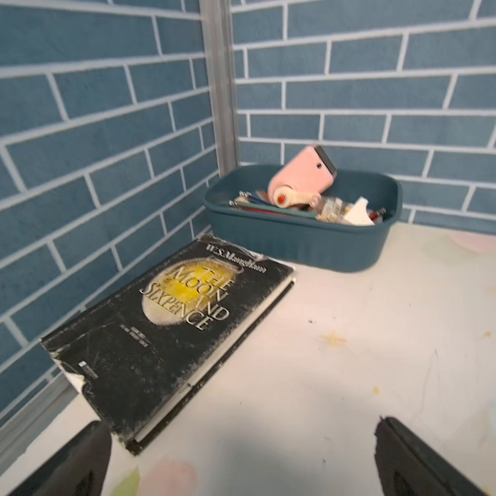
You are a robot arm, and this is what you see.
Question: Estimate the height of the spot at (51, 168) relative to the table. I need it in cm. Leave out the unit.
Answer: 13.9

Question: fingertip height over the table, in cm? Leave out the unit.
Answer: 11.5

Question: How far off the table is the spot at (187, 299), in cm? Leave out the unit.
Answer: 1.8

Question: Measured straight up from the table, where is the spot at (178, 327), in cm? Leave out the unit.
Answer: 1.8

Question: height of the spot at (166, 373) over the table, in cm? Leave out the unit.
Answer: 1.8

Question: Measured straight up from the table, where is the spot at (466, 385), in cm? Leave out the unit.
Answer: 0.0

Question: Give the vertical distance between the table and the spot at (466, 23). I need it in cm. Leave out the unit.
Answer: 21.4

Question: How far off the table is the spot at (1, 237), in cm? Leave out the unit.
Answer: 10.5

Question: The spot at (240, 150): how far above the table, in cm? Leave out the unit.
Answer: 6.9

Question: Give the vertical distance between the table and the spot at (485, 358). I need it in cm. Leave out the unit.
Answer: 0.0

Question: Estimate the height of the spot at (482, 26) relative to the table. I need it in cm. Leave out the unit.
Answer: 21.0

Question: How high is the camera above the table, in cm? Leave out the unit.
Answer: 21.2

